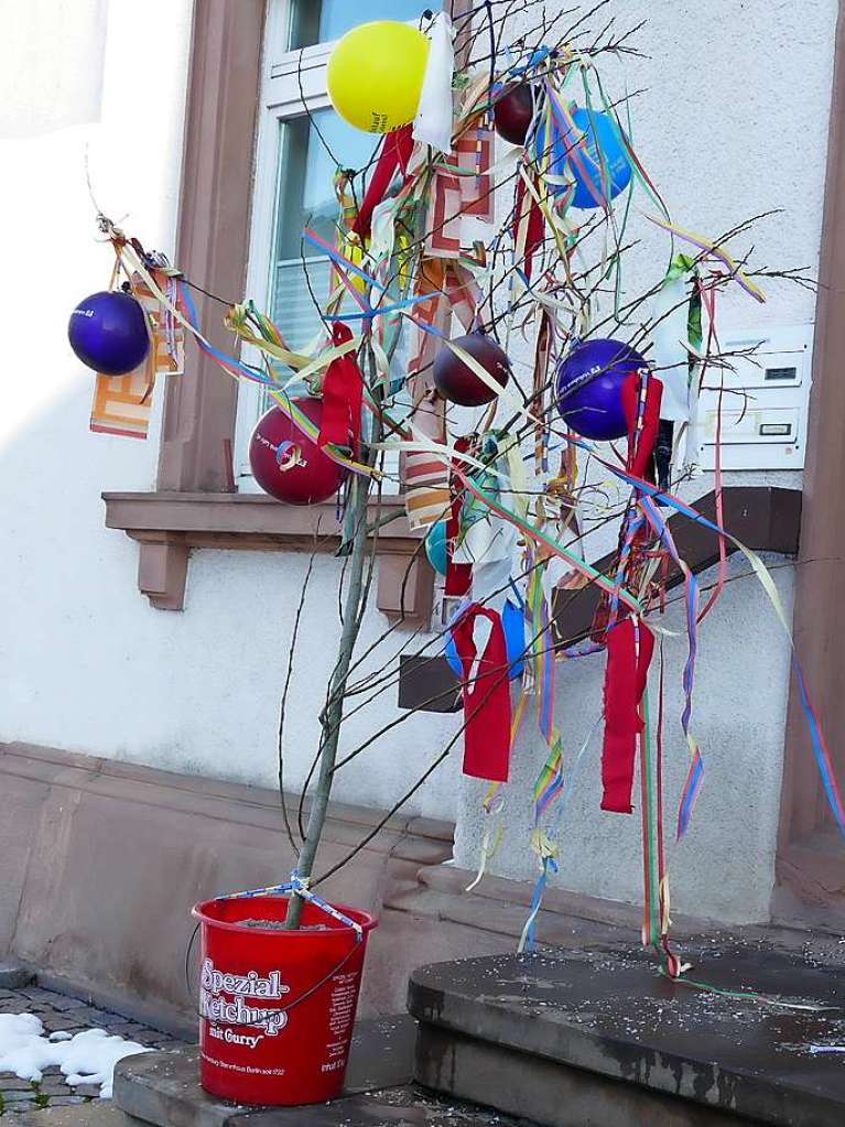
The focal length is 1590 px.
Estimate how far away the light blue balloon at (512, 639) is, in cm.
307.2
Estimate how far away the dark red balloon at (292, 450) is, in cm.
285.5
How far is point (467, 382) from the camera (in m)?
2.619
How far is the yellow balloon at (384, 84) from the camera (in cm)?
263.6
